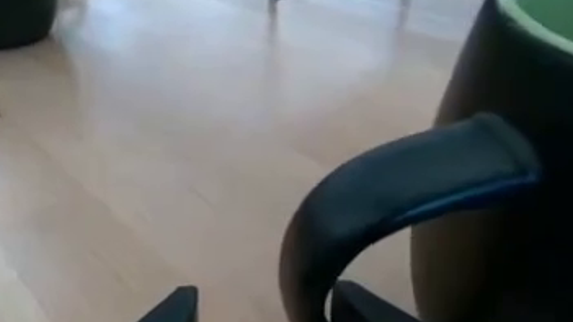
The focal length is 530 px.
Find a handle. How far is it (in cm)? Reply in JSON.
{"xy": [461, 165], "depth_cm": 7.7}
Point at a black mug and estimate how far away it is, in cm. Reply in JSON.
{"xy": [572, 159], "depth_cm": 7.1}
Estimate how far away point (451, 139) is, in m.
0.08
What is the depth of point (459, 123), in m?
0.08
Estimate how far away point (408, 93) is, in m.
0.31
